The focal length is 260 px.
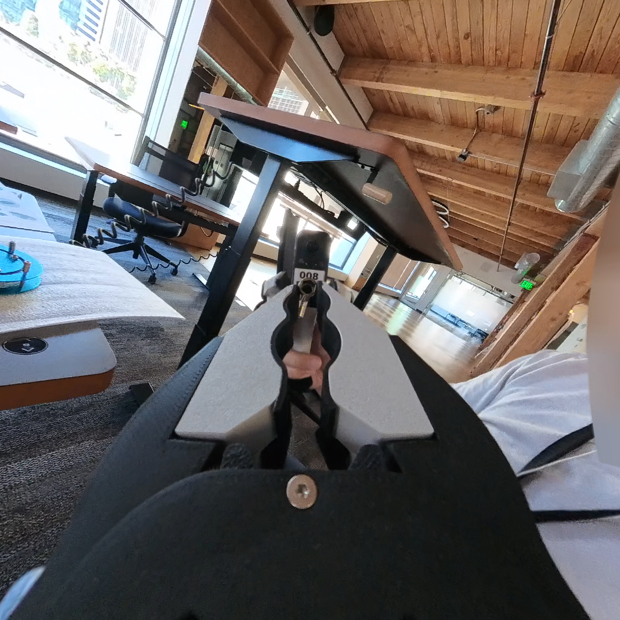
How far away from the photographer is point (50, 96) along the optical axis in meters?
2.513

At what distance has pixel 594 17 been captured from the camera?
6.857 feet

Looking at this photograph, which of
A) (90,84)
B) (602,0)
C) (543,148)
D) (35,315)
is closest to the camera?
(35,315)

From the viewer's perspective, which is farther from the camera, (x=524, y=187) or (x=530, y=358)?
(x=524, y=187)

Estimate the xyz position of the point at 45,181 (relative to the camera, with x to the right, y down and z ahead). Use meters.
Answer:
(-2.611, -1.267, 2.567)

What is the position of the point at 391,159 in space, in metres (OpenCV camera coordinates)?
(0.148, -0.275, 0.473)

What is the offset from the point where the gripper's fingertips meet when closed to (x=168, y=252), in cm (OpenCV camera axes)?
(-157.6, -62.4, 274.4)

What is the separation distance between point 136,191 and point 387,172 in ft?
4.920

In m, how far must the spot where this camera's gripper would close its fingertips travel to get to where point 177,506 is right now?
0.119

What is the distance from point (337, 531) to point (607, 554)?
0.319 m

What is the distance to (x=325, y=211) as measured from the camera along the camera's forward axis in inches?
50.41

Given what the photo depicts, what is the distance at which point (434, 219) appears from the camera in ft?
2.456

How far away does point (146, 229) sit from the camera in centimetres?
197.7

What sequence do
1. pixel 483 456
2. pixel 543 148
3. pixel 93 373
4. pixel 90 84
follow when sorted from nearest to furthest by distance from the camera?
pixel 483 456 → pixel 93 373 → pixel 90 84 → pixel 543 148

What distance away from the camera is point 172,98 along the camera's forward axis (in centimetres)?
277.0

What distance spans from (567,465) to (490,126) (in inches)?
201.71

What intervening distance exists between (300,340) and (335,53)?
17.241 feet

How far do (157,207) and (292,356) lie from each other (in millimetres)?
795

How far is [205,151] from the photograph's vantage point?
4.106m

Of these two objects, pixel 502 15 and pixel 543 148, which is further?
pixel 543 148

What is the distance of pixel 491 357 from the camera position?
4.684 m

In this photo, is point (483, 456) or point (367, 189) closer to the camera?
point (483, 456)

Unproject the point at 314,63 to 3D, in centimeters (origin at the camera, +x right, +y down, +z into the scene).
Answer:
(6.2, -352.6, 372.0)

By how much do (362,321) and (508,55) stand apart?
4267 millimetres

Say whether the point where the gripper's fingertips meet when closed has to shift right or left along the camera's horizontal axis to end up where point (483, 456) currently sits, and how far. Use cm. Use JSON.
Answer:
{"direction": "right", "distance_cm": 4.0}

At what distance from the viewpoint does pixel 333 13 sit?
10.399ft

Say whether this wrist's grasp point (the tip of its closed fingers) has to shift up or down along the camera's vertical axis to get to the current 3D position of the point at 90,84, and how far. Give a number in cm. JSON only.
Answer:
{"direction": "up", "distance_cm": 227.9}
